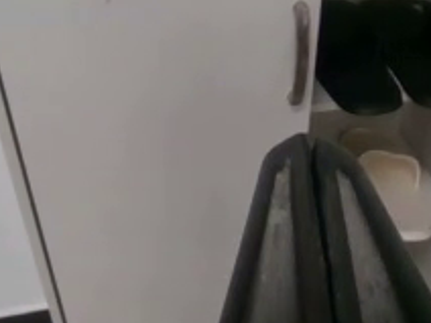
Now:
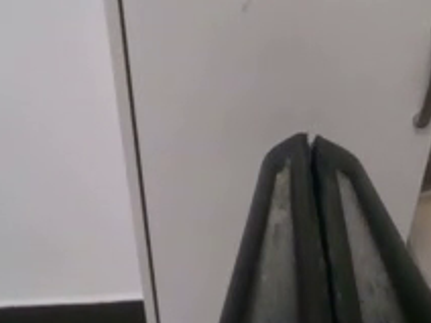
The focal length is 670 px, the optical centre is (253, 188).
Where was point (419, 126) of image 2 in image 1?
[294, 104]
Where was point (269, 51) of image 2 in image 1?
[137, 41]
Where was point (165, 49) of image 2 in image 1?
[32, 47]
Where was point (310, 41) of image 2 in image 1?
[176, 28]
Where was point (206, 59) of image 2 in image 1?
[75, 54]
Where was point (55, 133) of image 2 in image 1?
out of view
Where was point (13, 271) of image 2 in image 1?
out of view
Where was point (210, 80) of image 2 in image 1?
[82, 74]
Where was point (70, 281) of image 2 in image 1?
out of view
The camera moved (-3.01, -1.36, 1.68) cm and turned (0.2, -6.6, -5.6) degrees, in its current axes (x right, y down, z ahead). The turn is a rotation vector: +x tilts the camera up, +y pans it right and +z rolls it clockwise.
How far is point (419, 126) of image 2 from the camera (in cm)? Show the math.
Match in image 1: (294, 104)
Lens distortion: small
Corrected for the turn = (294, 104) rotated by (-0.2, 6.6, 5.6) degrees = (380, 113)
Shift in x = 380 - 419 = -39 px
Pixels from centre = 380 - 253 = 127 px
Depth = (focal length * move right - pixels from centre * move ahead) / shift = (670 * (-3.01) - 127 * 1.68) / (-39) = (-2016.7 - 213.36) / (-39) = -2230.06 / (-39) = 57.2 cm
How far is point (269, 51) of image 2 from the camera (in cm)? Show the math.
Match in image 1: (137, 41)
Lens distortion: small
Corrected for the turn = (137, 41) rotated by (-0.2, 6.6, 5.6) degrees = (230, 38)
Shift in x = 230 - 269 = -39 px
Pixels from centre = 230 - 253 = -23 px
Depth = (focal length * move right - pixels from centre * move ahead) / shift = (670 * (-3.01) - (-23) * 1.68) / (-39) = (-2016.7 - (-38.64)) / (-39) = -1978.06 / (-39) = 50.7 cm
